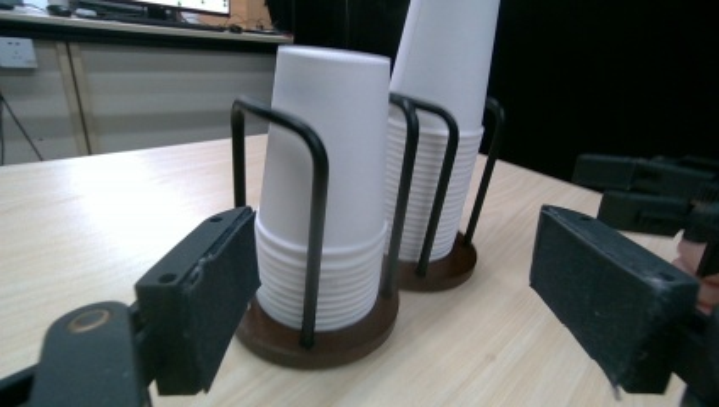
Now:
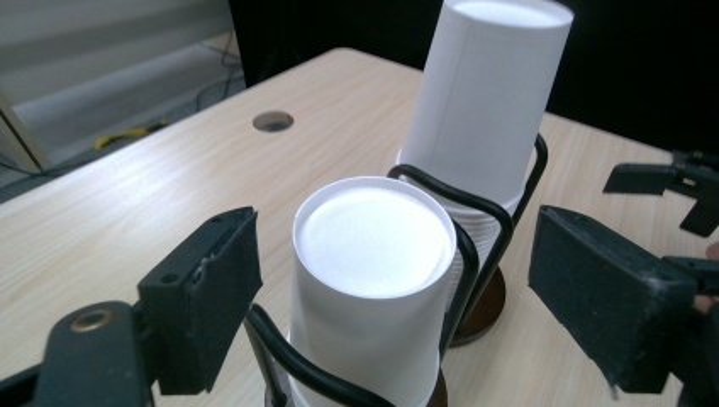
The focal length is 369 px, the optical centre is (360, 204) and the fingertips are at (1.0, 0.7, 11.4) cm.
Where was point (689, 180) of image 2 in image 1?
[648, 172]
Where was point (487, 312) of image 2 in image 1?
[455, 270]
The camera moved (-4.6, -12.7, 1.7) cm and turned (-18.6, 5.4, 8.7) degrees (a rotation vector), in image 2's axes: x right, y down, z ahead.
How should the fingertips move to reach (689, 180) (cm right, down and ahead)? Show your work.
Same point in image 1: (648, 172)
Lens distortion: small
Corrected for the turn = (648, 172) rotated by (18.6, -5.4, -8.7) degrees = (604, 6)
Disparity in y = 6 - 180 = -174 px
Pixels from centre = 6 - 204 = -198 px
Depth = (focal length · move down - pixels from centre · move ahead) / disparity = (369 · (-12.7) - (-198) · 1.7) / (-174) = (-4686.3 - (-336.6)) / (-174) = -4349.7 / (-174) = 25.0 cm
Right of the camera ≈ 22.6 cm
Down from the camera ≈ -1.6 cm
Offset = (right, down, depth) - fingertips = (22.6, -1.6, 25.0) - (1.0, 0.7, 11.4) = (21.6, -2.3, 13.6) cm
Between the fingers? no
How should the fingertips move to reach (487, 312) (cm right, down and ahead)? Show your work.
Same point in image 1: (455, 270)
Lens distortion: small
Corrected for the turn = (455, 270) rotated by (18.6, -5.4, -8.7) degrees = (418, 137)
Disparity in y = 137 - 312 = -175 px
Pixels from centre = 137 - 204 = -67 px
Depth = (focal length · move down - pixels from centre · move ahead) / disparity = (369 · (-12.7) - (-67) · 1.7) / (-175) = (-4686.3 - (-113.9)) / (-175) = -4572.4 / (-175) = 26.1 cm
Right of the camera ≈ 9.1 cm
Down from the camera ≈ 7.8 cm
Offset = (right, down, depth) - fingertips = (9.1, 7.8, 26.1) - (1.0, 0.7, 11.4) = (8.1, 7.1, 14.7) cm
Between the fingers? no
